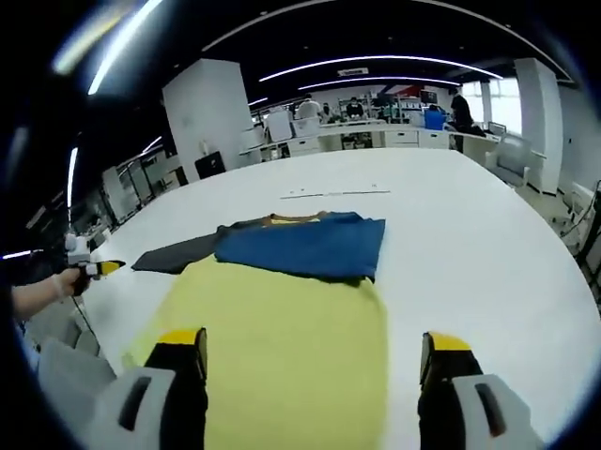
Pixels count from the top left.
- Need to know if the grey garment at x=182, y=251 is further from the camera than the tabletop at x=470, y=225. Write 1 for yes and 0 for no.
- 1
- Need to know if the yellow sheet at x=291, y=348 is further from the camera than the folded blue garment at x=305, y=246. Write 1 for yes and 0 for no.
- 0
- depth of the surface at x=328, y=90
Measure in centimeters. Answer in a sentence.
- The depth of the surface at x=328, y=90 is 495.5 cm.
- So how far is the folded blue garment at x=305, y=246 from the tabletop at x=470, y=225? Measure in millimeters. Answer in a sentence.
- Between the folded blue garment at x=305, y=246 and the tabletop at x=470, y=225, the distance is 310 mm.
